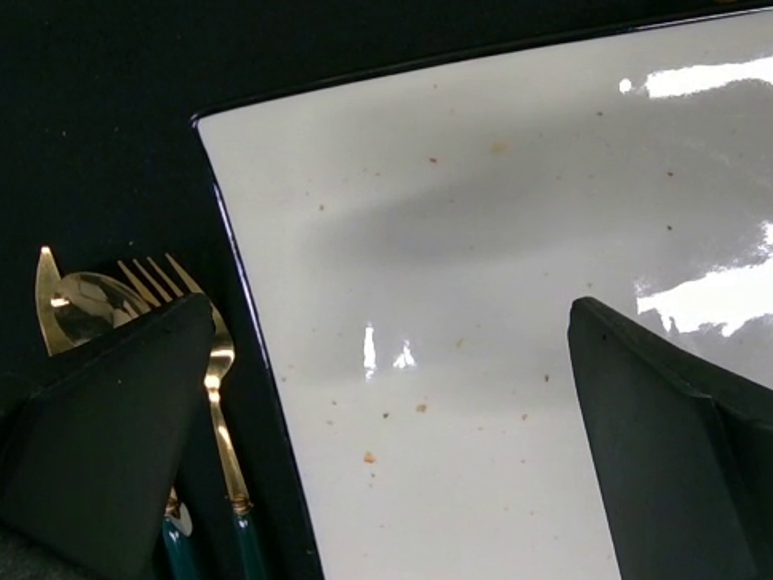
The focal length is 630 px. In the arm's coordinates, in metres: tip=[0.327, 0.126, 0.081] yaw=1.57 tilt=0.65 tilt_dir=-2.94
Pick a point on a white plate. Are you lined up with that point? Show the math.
White plate: pixel (705, 174)
Where the gripper would land if lowered vertically: (419, 253)
Offset right in the image ≈ 0.083 m
Offset up in the image ≈ 0.027 m
Image right, in the arm's axes = (cos(yaw), sin(yaw)) = (cos(1.57), sin(1.57)) = (0.001, 1.000)
Image up, in the arm's axes = (-sin(yaw), cos(yaw)) = (-1.000, 0.001)
Move = offset right · image right + offset up · image up = 0.083 · (0.001, 1.000) + 0.027 · (-1.000, 0.001) = (-0.027, 0.083) m
New position = tip + move = (0.327, 0.126) + (-0.027, 0.083) = (0.300, 0.209) m
Length of the move = √((-0.027)² + 0.083²) = 0.087 m
Lined up (within 0.02 m)? 0.087 ≥ 0.02, so no
